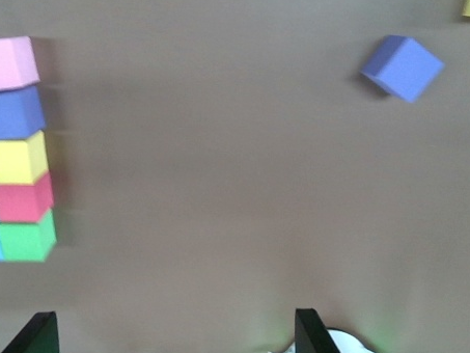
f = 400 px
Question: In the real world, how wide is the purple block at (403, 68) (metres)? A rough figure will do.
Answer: Roughly 0.08 m

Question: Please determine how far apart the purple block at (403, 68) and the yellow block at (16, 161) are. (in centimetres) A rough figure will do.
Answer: Roughly 52 cm

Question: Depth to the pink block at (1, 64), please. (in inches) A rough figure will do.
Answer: Roughly 20 in

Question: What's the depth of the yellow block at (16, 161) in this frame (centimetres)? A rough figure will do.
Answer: Roughly 54 cm

